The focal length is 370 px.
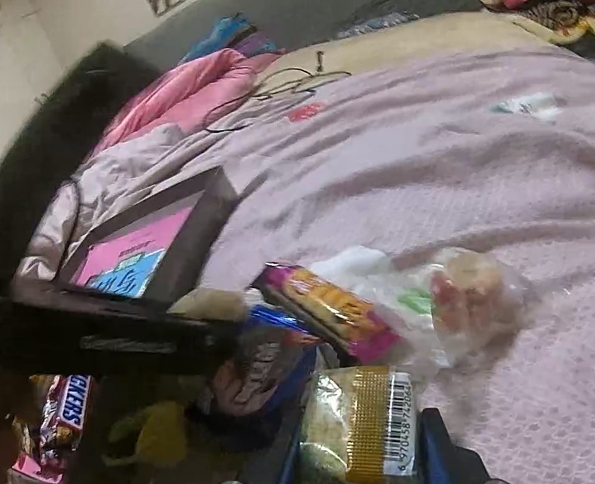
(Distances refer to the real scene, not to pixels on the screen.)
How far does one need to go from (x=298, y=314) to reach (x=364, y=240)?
60 millimetres

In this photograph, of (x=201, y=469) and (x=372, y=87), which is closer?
(x=201, y=469)

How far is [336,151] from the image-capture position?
1.111 feet

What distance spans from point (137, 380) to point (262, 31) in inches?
84.85

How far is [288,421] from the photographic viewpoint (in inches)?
3.94

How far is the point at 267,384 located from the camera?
0.14m

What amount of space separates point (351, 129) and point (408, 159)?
15.2 cm

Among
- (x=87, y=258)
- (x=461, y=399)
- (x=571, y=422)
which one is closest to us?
(x=571, y=422)

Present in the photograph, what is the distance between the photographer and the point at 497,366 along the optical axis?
0.390 feet

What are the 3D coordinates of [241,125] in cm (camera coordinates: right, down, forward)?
(-10.1, -20.5, 61.9)

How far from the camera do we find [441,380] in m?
0.13

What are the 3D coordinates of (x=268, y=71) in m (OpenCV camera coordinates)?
(-0.148, -0.729, 1.454)

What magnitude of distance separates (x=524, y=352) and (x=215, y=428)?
0.13 meters

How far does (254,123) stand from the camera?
0.59 metres

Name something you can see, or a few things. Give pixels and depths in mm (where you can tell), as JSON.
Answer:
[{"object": "bed", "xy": [579, 263], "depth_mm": 139}, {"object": "clear bagged pastry", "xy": [465, 294]}, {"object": "pink-lined box", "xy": [152, 257]}, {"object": "clear-wrapped yellow cake", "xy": [362, 427]}, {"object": "purple biscuit pack", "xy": [329, 305], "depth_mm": 161}]

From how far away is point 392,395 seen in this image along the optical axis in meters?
0.09

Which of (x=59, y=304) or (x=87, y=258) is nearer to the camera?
(x=59, y=304)

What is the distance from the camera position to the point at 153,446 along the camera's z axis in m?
0.15
